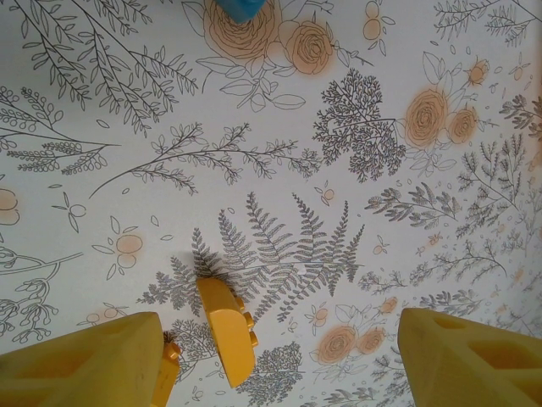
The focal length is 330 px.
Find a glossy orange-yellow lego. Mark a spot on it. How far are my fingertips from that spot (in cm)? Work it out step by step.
Where the fingertips would meet: pixel (280, 324), depth ≈ 9.4 cm
Glossy orange-yellow lego: pixel (230, 326), depth ≈ 18.3 cm
Ahead = object depth - fingertip depth = 18.3 - 9.4 = 8.9 cm
Right of the fingertips ≈ -2.6 cm
Down from the fingertips ≈ 3.4 cm
Total distance = sqrt(ahead^2 + right^2 + down^2) = sqrt(8.9^2 + (-2.6)^2 + 3.4^2) = 9.9 cm
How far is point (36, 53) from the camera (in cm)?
13.3
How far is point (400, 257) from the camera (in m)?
0.277
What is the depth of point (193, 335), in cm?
21.4
